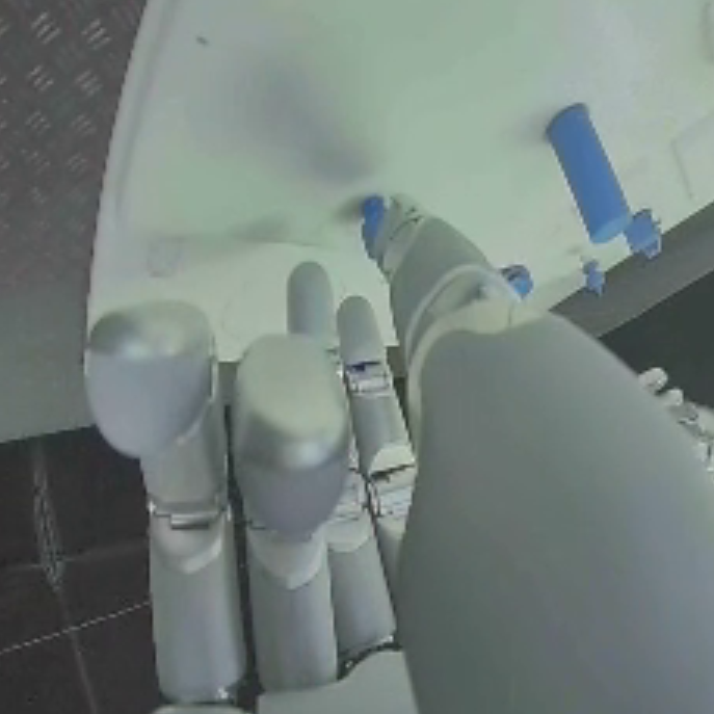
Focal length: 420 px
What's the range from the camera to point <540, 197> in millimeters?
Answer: In this image, the depth of point <540, 197> is roughly 186 mm.
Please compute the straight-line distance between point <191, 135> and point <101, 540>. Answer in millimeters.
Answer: Point <101, 540> lies at a distance from point <191, 135> of about 776 mm.
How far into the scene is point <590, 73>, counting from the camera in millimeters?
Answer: The camera sees point <590, 73> at a depth of 119 mm.
